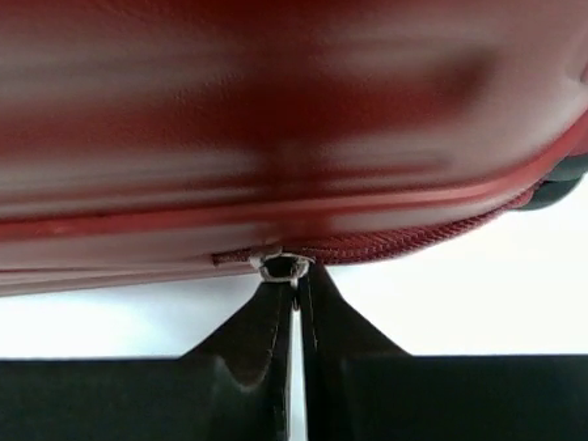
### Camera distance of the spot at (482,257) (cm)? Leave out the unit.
22.9

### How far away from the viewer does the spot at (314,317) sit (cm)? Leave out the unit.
9.9

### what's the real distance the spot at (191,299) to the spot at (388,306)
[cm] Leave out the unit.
8.9

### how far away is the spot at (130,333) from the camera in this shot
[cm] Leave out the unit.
23.8

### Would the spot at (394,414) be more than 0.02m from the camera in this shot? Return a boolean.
True

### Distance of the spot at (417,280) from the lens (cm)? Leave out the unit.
23.0

